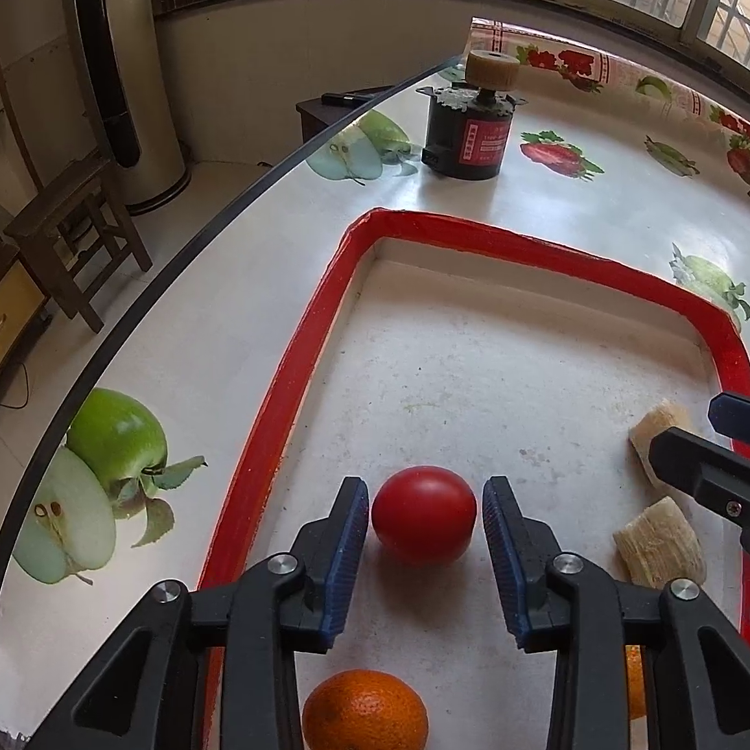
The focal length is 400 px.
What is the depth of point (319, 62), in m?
1.058
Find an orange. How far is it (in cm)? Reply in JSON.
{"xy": [364, 722], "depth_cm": 7.4}
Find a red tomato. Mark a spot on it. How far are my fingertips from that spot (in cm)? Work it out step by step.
Where the fingertips would meet: pixel (422, 489), depth ≈ 13.1 cm
Red tomato: pixel (422, 524), depth ≈ 10.8 cm
Ahead = object depth - fingertip depth = 10.8 - 13.1 = -2.3 cm
Right of the fingertips ≈ 0.0 cm
Down from the fingertips ≈ 0.4 cm
Straight-line distance = √(ahead² + right² + down²) = √((-2.3)² + 0.0² + 0.4²) = 2.3 cm
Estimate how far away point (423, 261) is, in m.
0.194
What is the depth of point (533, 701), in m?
0.103
